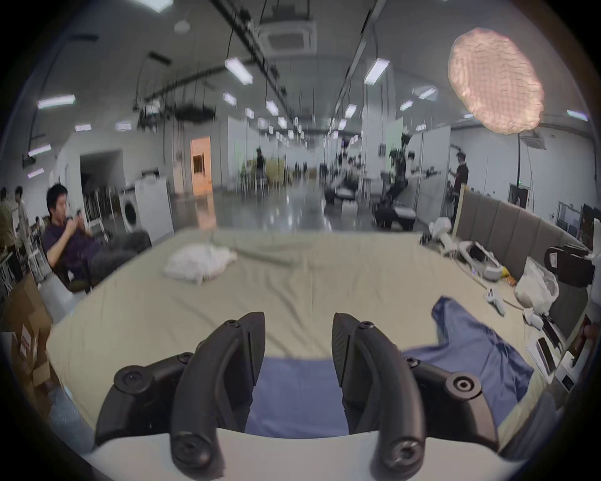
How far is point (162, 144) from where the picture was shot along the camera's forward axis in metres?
4.857

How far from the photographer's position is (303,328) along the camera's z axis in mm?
397

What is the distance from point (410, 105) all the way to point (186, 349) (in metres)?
8.165

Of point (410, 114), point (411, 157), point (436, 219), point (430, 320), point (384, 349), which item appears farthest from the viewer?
point (410, 114)

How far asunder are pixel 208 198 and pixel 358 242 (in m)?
5.328

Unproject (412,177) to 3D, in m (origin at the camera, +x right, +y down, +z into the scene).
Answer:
(1.660, -0.953, 2.195)

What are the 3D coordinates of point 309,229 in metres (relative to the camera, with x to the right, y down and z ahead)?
(0.115, -0.169, 2.486)

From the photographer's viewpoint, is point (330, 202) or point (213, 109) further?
point (213, 109)

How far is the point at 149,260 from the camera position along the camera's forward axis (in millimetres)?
648

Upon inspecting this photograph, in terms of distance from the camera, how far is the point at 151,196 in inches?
67.99

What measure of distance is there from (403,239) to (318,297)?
0.739 metres

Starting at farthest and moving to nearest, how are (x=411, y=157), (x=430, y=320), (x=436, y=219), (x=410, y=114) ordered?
(x=410, y=114) → (x=436, y=219) → (x=411, y=157) → (x=430, y=320)

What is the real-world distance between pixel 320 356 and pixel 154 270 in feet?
2.373

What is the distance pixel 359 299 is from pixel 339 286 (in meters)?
0.082

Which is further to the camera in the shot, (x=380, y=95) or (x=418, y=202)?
(x=380, y=95)

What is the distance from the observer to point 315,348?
0.343m

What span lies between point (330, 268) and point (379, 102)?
253.45 inches

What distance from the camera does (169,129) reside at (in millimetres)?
4700

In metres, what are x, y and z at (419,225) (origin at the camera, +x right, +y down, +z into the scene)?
(2.163, -0.293, 2.771)

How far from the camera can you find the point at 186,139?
5.343 meters

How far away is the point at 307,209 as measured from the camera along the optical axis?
3564mm

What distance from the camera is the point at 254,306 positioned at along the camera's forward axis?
0.459 metres
